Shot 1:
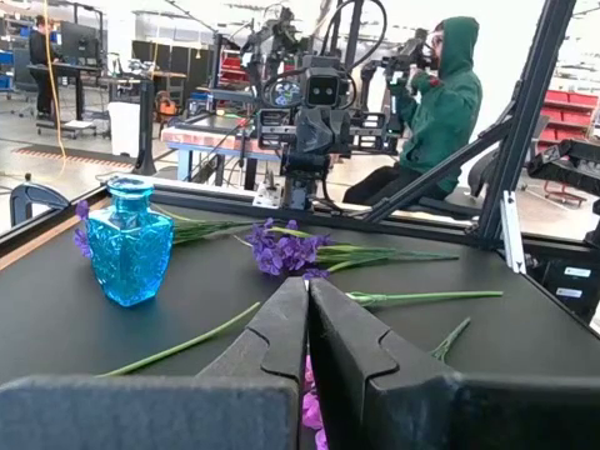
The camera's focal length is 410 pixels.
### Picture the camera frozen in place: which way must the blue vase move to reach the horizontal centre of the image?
right

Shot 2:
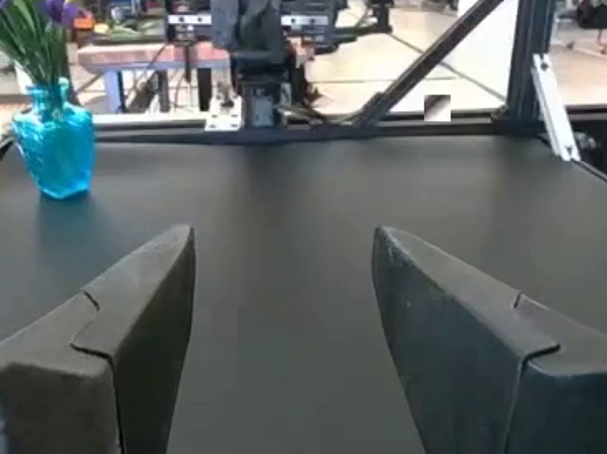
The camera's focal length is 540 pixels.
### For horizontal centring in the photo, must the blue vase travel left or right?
right

